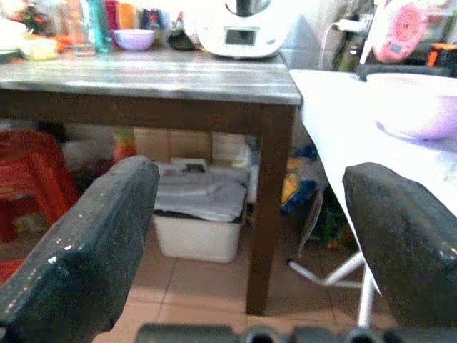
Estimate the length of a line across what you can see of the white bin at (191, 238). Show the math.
Real size ≈ 28.8 cm
Opposite edges: (158, 236), (238, 241)
Size in the image = sqrt((238 - 158)^2 + (241 - 236)^2) = 80 px
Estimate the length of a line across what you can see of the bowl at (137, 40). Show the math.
Real size ≈ 12.3 cm
Opposite edges: (115, 40), (153, 40)
Size in the image = 153 - 115 = 38 px
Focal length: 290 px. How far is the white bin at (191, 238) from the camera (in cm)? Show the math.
Distance = focal length * real size / size in the image = 290 * 28.8 / 80 = 104.4 cm
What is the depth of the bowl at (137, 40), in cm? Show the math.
Distance = focal length * real size / size in the image = 290 * 12.3 / 38 = 93.9 cm
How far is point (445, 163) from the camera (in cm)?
29.3
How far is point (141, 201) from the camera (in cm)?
8.1
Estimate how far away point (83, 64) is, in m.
0.750
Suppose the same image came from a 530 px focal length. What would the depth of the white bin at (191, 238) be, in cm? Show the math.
Distance = focal length * real size / size in the image = 530 * 28.8 / 80 = 190.8 cm
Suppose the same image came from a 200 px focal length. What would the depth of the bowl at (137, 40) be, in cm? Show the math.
Distance = focal length * real size / size in the image = 200 * 12.3 / 38 = 64.7 cm
